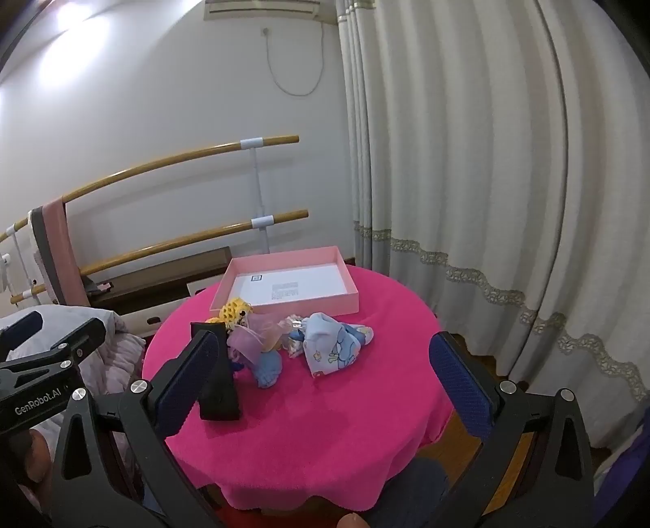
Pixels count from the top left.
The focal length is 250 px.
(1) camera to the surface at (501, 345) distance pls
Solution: about 98.9 cm
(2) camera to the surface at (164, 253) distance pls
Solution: about 152.3 cm
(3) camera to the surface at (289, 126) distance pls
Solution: about 158.5 cm
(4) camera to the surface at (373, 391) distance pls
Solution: about 31.8 cm
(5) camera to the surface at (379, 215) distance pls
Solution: about 161.9 cm
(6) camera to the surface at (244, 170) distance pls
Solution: about 156.1 cm
